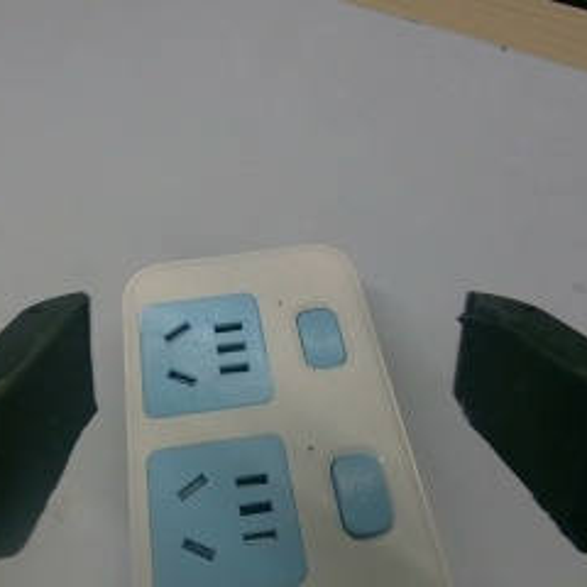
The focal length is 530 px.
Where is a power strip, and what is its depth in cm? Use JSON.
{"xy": [277, 497], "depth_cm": 12.5}
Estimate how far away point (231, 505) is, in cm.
12.5
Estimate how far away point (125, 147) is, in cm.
23.0
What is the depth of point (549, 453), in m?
0.08
